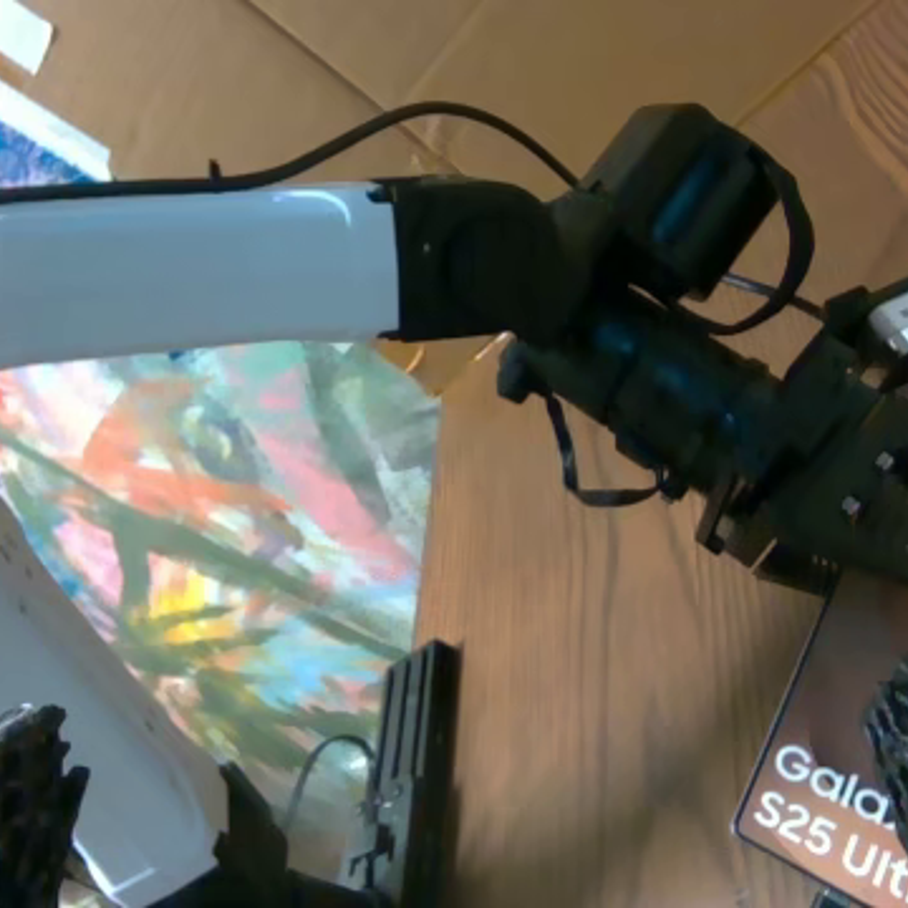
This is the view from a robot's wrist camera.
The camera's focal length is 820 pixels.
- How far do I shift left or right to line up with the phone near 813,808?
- 129 millimetres to the right
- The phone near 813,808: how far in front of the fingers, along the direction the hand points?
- 133 millimetres
